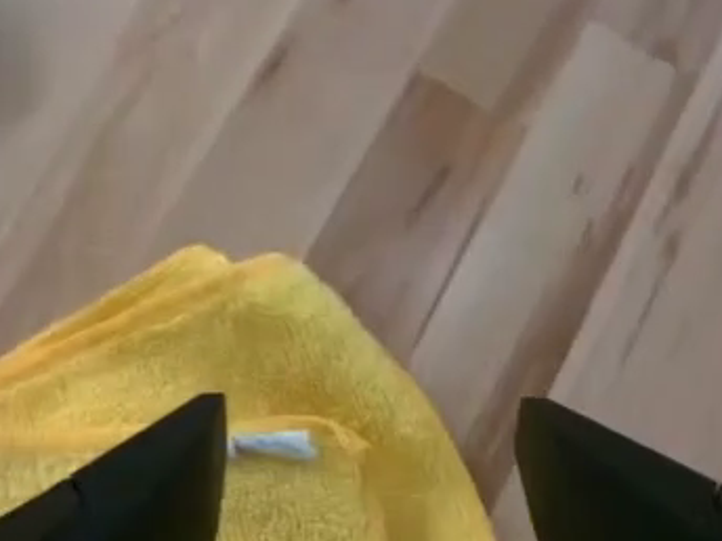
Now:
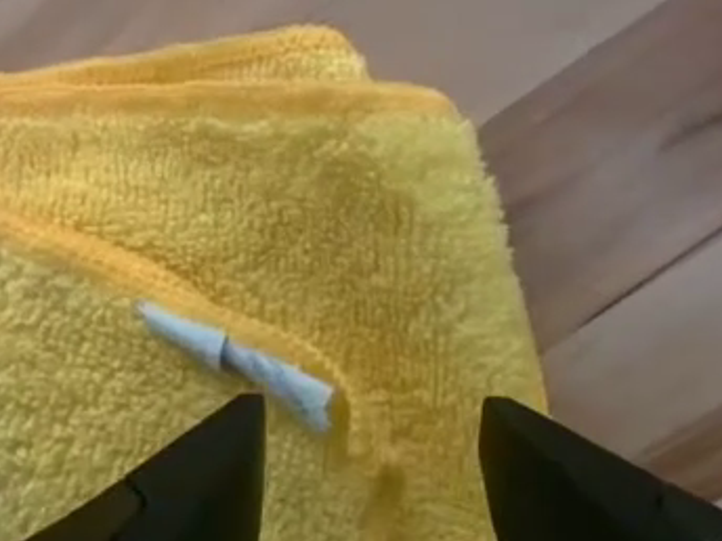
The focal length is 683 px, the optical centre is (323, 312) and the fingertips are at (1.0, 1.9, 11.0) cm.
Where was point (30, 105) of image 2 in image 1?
[21, 373]
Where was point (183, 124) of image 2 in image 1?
[131, 338]
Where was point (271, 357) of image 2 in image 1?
[266, 432]
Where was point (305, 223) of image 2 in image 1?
[233, 359]
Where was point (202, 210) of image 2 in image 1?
[165, 383]
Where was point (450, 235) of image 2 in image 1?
[321, 322]
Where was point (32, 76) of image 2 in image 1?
[14, 354]
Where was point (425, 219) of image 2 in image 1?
[303, 321]
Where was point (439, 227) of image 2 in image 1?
[313, 321]
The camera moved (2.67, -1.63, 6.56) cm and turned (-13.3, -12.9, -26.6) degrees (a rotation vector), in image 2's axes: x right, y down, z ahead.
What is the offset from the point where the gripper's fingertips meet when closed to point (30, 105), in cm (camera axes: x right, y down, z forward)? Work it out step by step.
Match in image 1: (21, 373)
Lens distortion: small
With the camera's turn undone = (21, 373) rotated by (13.3, 12.9, 26.6) degrees = (221, 118)
Parallax in x = 221 - 30 = 191 px
Pixels from centre = 221 - 323 = -102 px
Depth = (focal length × move right - pixels from centre × move ahead) / parallax = (683 × 2.67 - (-102) × 6.56) / 191 = (1823.61 - (-669.12)) / 191 = 2492.73 / 191 = 13.1 cm
Right of the camera = (x - centre x) × depth / focal length = (30 - 323) × 13.1 / 683 = -5.6 cm
Down from the camera = (y - centre y) × depth / focal length = (105 - 312) × 13.1 / 683 = -4.0 cm
Offset = (right, down, depth) - fingertips = (-5.6, -4.0, 13.1) - (1.0, 1.9, 11.0) = (-6.6, -5.9, 2.1) cm
Is that point where the fingertips would close? no
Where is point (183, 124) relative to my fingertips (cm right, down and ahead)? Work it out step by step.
Match in image 1: (131, 338)
Lens distortion: small
With the camera's turn undone = (131, 338) rotated by (13.3, 12.9, 26.6) degrees = (327, 131)
Parallax in x = 327 - 183 = 144 px
Pixels from centre = 327 - 323 = 4 px
Depth = (focal length × move right - pixels from centre × move ahead) / parallax = (683 × 2.67 - 4 × 6.56) / 144 = (1823.61 - 26.24) / 144 = 1797.37 / 144 = 12.5 cm
Right of the camera = (x - centre x) × depth / focal length = (183 - 323) × 12.5 / 683 = -2.6 cm
Down from the camera = (y - centre y) × depth / focal length = (124 - 312) × 12.5 / 683 = -3.4 cm
Offset = (right, down, depth) - fingertips = (-2.6, -3.4, 12.5) - (1.0, 1.9, 11.0) = (-3.6, -5.3, 1.5) cm
Is that point where the fingertips would close? no
